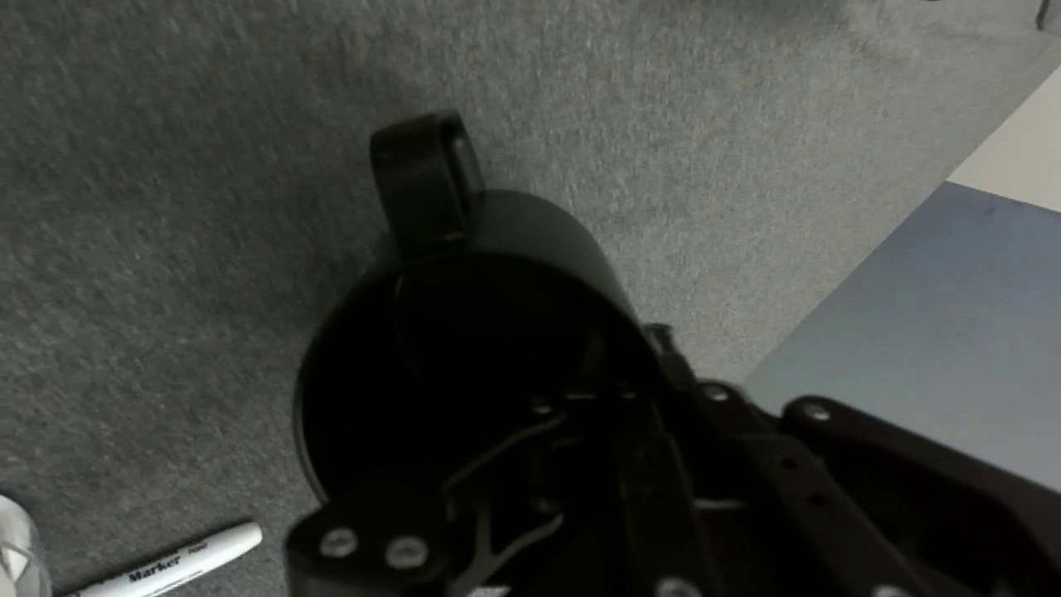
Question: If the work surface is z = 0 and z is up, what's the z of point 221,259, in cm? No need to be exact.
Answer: 0 centimetres

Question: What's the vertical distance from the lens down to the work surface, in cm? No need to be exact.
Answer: 18 centimetres

